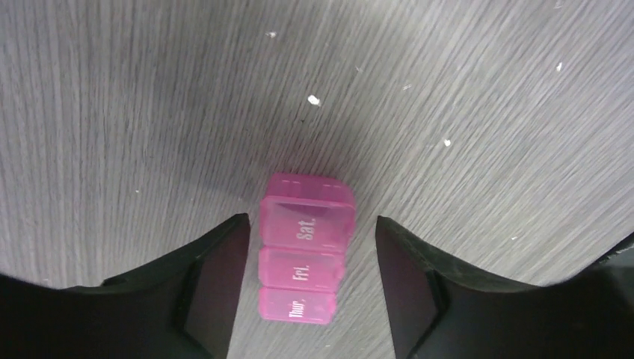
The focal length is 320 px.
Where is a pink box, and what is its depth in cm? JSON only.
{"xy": [294, 269], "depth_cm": 15.2}
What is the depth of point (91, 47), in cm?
11.8
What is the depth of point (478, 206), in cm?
16.3
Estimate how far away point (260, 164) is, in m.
0.148
